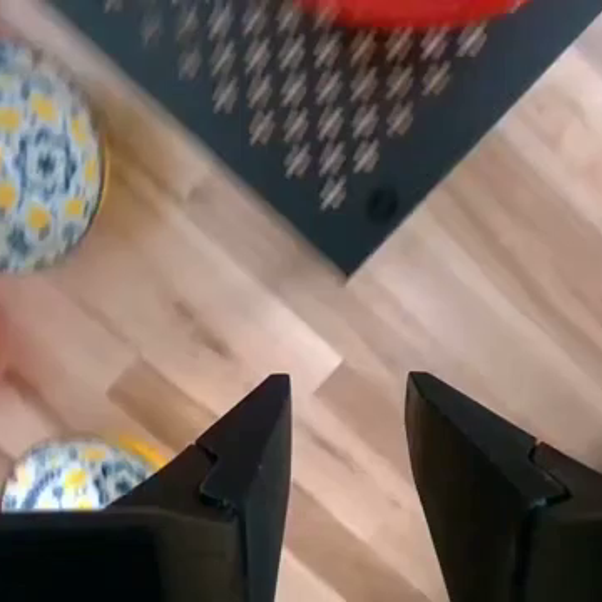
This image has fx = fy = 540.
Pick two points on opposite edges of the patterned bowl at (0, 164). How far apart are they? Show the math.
True span ≈ 12.3 cm
Opposite edges: (0, 40), (0, 271)
Span in the image = 271 − 40 = 231 px
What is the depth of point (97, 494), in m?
0.367
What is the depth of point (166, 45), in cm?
17.7
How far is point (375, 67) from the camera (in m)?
0.171
